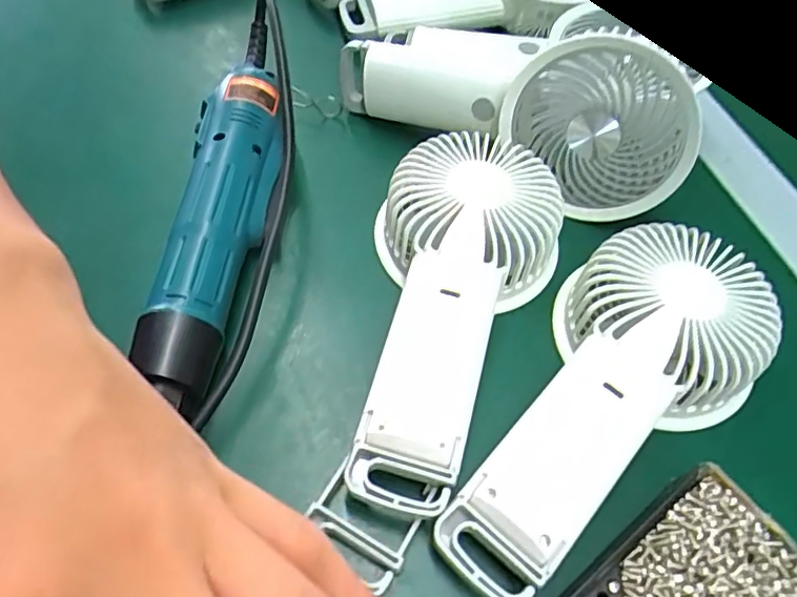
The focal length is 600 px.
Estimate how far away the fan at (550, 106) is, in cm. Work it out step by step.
Opposite edges: (345, 104), (699, 104)
Physical span ≈ 18.1 cm
Apparent span = 699 - 345 = 354 px
Depth = focal length · physical span / apparent span = 600 · 18.1 / 354 = 30.7 cm
